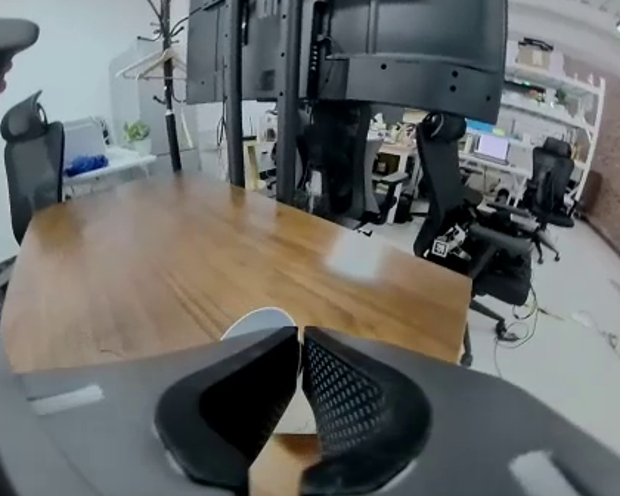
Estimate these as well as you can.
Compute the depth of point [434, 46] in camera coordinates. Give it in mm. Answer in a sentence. Relative to the camera, point [434, 46] sits at a depth of 297 mm.
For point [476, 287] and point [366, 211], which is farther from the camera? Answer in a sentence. Of point [476, 287] and point [366, 211], the more distant from the viewpoint is point [366, 211].
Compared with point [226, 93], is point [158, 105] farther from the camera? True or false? true
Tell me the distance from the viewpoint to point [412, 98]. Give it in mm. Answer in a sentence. Along the camera's viewing axis, point [412, 98] is 363 mm out.
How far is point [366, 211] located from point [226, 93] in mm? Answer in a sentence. A string stretched from point [366, 211] to point [226, 93] would measure 776 mm.
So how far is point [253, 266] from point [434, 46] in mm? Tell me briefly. Straight-line distance, point [253, 266] to point [434, 46]: 529 mm.
